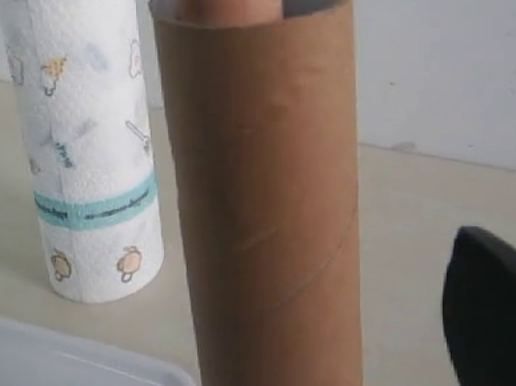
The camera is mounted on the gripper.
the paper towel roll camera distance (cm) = 39.2
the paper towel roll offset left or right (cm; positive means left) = 8.4
